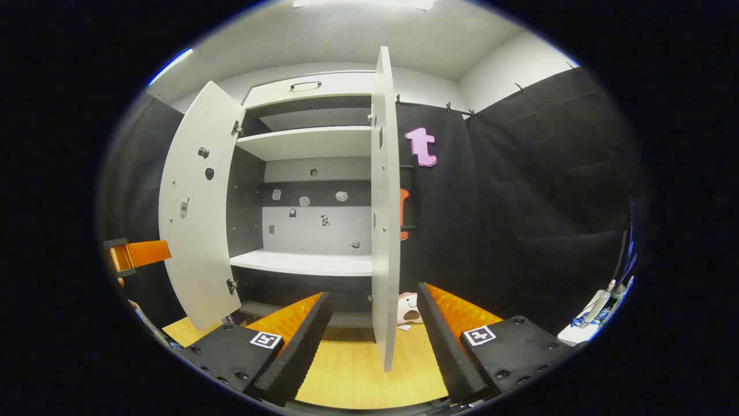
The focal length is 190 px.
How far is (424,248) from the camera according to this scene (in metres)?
0.882

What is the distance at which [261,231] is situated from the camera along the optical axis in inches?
25.38

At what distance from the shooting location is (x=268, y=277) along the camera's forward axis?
0.672 meters

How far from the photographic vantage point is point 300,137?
495mm

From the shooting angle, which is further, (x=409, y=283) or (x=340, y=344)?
(x=409, y=283)

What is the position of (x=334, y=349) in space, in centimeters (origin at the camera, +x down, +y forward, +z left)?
(52.0, 45.0, 11.9)

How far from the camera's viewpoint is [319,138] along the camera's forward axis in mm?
517

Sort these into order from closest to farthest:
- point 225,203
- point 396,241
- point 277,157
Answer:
point 396,241 → point 225,203 → point 277,157

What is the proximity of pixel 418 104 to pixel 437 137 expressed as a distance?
0.283 metres

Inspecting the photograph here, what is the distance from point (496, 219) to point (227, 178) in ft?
3.925

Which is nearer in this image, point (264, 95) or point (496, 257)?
point (264, 95)

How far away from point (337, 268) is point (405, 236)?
0.486m

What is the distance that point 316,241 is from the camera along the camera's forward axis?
0.690 m

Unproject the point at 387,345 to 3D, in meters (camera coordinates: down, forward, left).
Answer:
(0.240, 0.222, -0.028)

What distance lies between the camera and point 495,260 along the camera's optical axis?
81.4 centimetres

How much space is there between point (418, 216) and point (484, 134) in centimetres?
71.2

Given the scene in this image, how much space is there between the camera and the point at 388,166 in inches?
8.85

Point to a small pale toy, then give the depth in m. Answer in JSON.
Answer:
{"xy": [409, 307], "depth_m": 0.613}
